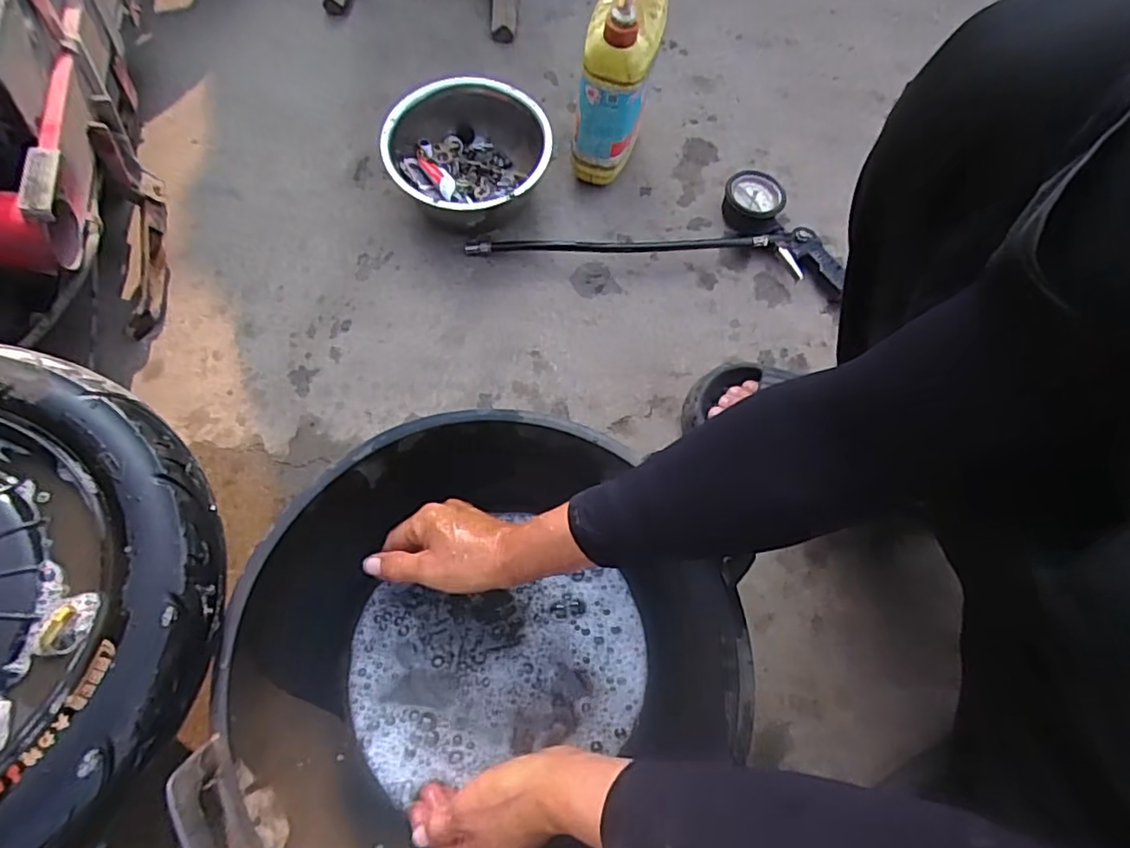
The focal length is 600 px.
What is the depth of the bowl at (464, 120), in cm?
69.3
